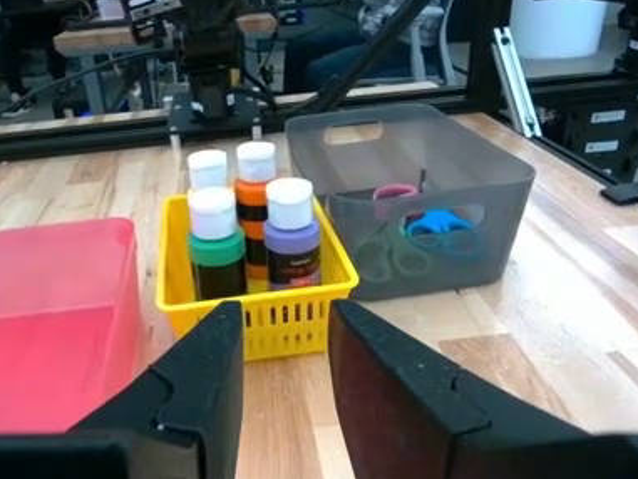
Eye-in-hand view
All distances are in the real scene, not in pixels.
Going straight from pixel [566, 310] to pixel [601, 458] covers 36.6cm.
When pixel [498, 231] and pixel [260, 431] are compared by camera distance, the farther is pixel [498, 231].
In this image, pixel [566, 310] is behind pixel [250, 344] by roughly 5.9cm.
The depth of pixel [478, 354] is 34.2cm.
From the viewpoint of this photo, pixel [109, 253] is 36.8cm away.
The straight-line distance between pixel [109, 253] and pixel [478, 354] is 25.0cm.
Along the camera's viewing axis, pixel [601, 458] is 4.1cm out.
